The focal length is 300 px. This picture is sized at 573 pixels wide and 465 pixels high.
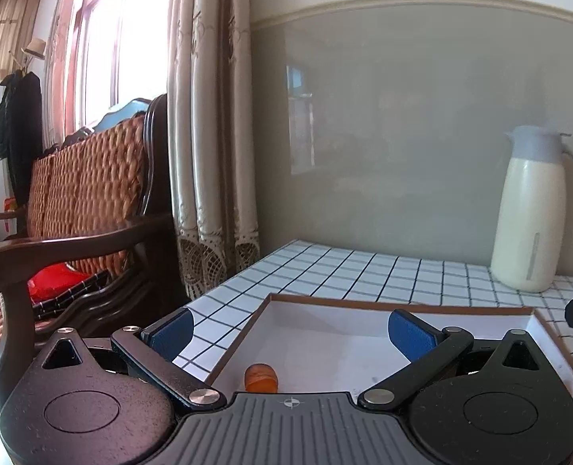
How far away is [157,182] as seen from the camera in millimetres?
710

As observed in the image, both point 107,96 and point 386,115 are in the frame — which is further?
point 107,96

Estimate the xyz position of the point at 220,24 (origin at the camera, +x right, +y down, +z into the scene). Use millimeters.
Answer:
(-154, -481, 555)

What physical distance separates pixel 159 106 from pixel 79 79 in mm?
1339

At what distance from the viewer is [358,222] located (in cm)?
62.6

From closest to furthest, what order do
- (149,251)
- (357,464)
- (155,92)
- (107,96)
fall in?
(357,464) < (149,251) < (155,92) < (107,96)

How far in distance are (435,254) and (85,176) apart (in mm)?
1147

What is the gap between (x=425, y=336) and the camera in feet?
0.32

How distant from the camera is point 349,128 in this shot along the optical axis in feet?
1.94

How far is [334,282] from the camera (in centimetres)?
47.5

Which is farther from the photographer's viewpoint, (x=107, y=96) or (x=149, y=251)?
(x=107, y=96)

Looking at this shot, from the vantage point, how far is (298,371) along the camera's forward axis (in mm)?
272

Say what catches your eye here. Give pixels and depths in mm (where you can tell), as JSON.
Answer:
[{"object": "window", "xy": [105, 56]}, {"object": "thermos", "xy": [531, 211], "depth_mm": 350}]

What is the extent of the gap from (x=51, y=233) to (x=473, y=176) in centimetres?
158.9

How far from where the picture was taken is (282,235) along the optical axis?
0.73m

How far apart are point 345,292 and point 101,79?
5.192ft

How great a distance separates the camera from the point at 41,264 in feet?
1.37

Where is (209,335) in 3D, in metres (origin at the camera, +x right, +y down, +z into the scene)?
(-0.094, 0.124, 0.339)
